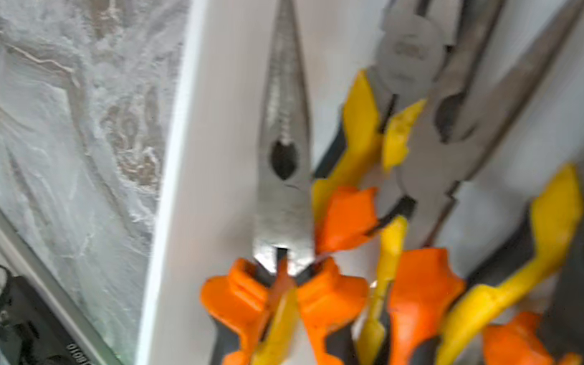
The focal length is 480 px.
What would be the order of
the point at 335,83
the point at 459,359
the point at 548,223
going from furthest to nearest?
the point at 335,83 > the point at 459,359 > the point at 548,223

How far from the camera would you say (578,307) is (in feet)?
0.388

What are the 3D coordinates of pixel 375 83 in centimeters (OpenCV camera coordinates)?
(2.5, -2.8, 15.9)

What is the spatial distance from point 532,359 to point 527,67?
0.071 meters

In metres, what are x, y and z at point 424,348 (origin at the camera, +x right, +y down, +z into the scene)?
(0.037, 0.044, 0.135)

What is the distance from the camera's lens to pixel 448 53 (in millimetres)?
148

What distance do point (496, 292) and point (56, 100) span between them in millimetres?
263

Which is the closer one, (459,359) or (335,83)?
(459,359)

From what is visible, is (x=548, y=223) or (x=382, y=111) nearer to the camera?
(x=548, y=223)

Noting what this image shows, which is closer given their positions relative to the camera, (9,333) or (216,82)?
(216,82)

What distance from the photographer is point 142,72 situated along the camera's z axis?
0.244 metres

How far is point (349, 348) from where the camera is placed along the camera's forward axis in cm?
15.0

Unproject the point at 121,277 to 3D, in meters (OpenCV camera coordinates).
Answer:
(-0.100, 0.052, 0.270)

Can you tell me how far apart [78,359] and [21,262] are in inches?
3.53

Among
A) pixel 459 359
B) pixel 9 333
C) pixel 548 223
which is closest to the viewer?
pixel 548 223

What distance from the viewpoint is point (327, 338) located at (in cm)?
14.8

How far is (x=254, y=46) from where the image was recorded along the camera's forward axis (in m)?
0.150

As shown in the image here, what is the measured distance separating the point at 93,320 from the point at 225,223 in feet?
0.581

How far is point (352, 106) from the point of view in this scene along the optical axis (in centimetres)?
16.4

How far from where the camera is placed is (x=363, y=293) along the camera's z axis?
0.480 ft

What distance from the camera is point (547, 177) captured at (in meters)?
0.147

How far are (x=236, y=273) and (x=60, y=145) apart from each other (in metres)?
0.197

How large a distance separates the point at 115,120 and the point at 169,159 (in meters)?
0.132
